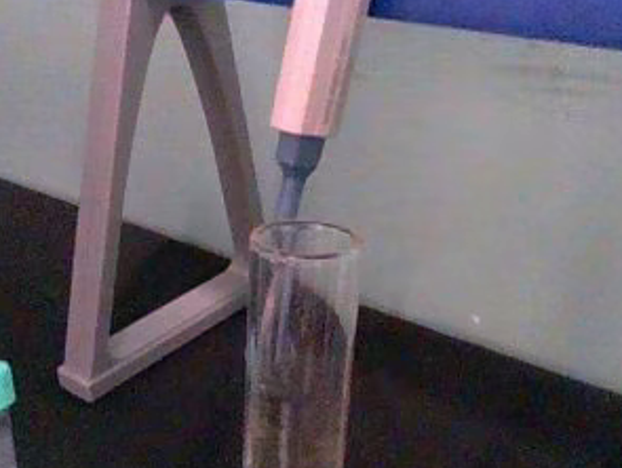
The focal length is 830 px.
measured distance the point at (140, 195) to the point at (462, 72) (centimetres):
28
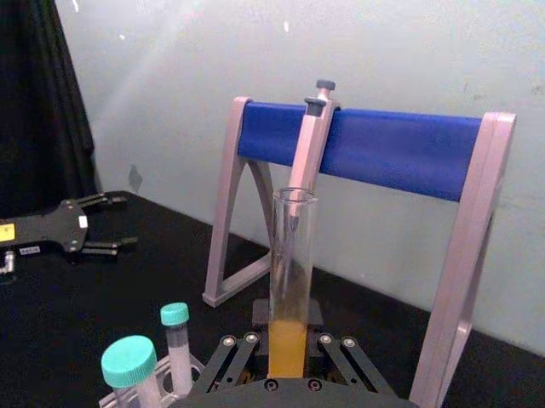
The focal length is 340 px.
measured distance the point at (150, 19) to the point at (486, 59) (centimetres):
58
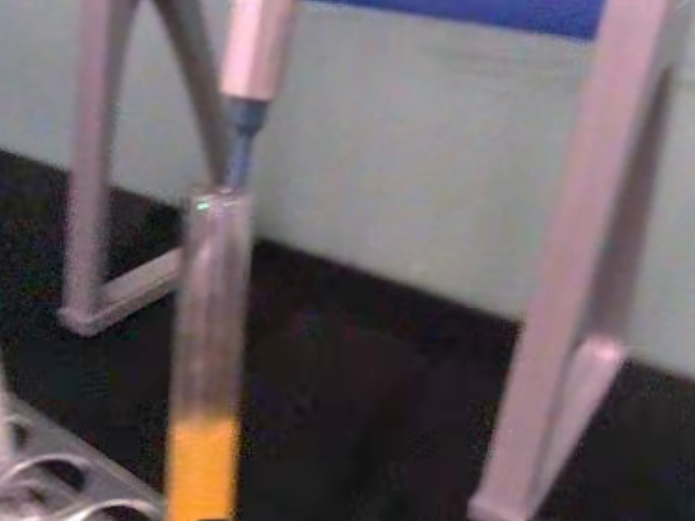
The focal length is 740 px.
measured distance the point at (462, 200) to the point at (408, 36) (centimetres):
11
